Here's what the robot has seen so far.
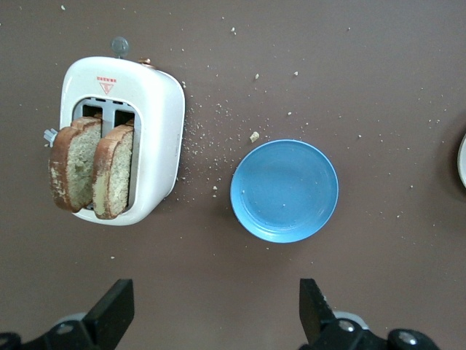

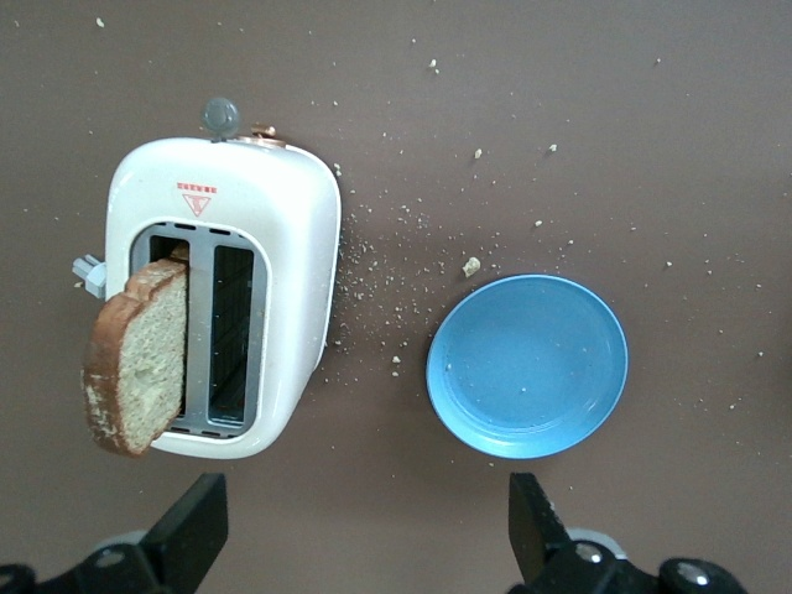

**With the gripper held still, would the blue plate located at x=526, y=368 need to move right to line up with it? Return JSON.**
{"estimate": false}

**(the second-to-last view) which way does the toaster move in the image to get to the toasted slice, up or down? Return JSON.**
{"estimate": "down"}

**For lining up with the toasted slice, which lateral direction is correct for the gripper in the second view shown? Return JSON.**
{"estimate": "left"}

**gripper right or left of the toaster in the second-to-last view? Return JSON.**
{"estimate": "right"}

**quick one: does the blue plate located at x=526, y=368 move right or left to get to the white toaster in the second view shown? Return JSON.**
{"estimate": "left"}

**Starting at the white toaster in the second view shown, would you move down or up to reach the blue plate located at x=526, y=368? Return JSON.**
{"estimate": "down"}

